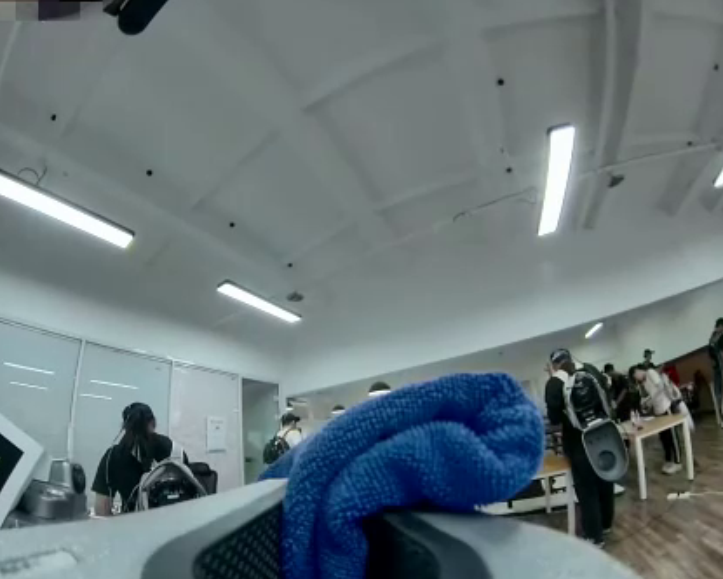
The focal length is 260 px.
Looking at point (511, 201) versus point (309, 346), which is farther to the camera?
point (309, 346)

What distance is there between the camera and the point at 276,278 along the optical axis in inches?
144.62

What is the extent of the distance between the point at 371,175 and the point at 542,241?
104.77 inches

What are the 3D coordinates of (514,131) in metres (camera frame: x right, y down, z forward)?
(1.529, -1.609, 2.398)

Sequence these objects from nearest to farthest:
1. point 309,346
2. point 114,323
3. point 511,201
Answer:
point 114,323
point 511,201
point 309,346

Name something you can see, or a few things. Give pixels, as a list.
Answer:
- cloth (408, 447)

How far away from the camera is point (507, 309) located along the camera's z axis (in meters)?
3.51

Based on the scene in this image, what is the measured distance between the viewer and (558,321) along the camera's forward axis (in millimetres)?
3165

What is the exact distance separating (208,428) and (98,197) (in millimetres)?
3005

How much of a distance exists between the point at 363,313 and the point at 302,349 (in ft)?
4.45

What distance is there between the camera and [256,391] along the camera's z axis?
154.84 inches

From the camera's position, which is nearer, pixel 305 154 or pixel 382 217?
pixel 305 154

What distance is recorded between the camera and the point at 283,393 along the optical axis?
14.163 ft

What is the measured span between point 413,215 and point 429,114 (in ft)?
4.07

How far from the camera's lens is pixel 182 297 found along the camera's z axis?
10.453ft

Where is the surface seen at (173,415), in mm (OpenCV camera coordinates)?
(-2208, 1412, 2352)

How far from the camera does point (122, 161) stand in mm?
1859

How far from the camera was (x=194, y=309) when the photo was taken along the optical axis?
328.9cm
